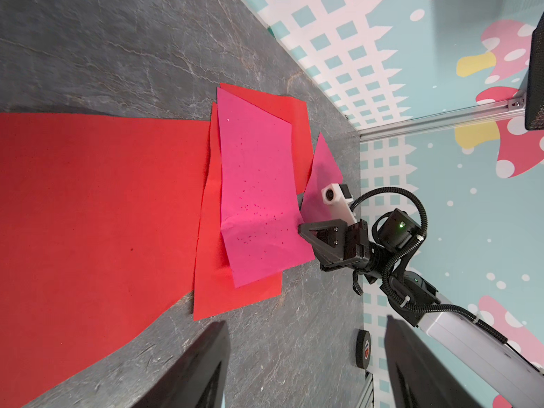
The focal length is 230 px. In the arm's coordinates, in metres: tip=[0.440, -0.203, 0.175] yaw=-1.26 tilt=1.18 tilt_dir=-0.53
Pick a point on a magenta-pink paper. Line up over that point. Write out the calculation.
Magenta-pink paper: pixel (266, 247)
Going straight down, the gripper lands at: (116, 300)
Gap right in the picture ≈ 0.167 m
Gap up in the picture ≈ 0.039 m
Picture right, in the arm's axes = (cos(yaw), sin(yaw)) = (cos(-1.26), sin(-1.26)) = (0.306, -0.952)
Picture up, in the arm's axes = (-sin(yaw), cos(yaw)) = (0.952, 0.306)
Move = gap right × picture right + gap up × picture up = 0.167 × (0.306, -0.952) + 0.039 × (0.952, 0.306) = (0.088, -0.147) m
Target = tip + move = (0.440, -0.203) + (0.088, -0.147) = (0.528, -0.350) m
Length of the move = √(0.088² + (-0.147)²) = 0.171 m
Lined up before the move (within 0.02 m)? 0.171 ≥ 0.02, so no
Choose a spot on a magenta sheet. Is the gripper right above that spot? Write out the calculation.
Magenta sheet: pixel (326, 174)
Going straight down, the gripper lands at: (116, 300)
Gap right in the picture ≈ 0.359 m
Gap up in the picture ≈ 0.188 m
Picture right, in the arm's axes = (cos(yaw), sin(yaw)) = (cos(-1.26), sin(-1.26)) = (0.306, -0.952)
Picture up, in the arm's axes = (-sin(yaw), cos(yaw)) = (0.952, 0.306)
Move = gap right × picture right + gap up × picture up = 0.359 × (0.306, -0.952) + 0.188 × (0.952, 0.306) = (0.289, -0.284) m
Target = tip + move = (0.440, -0.203) + (0.289, -0.284) = (0.729, -0.487) m
Length of the move = √(0.289² + (-0.284)²) = 0.405 m
Lined up (within 0.02 m)? 0.405 ≥ 0.02, so no
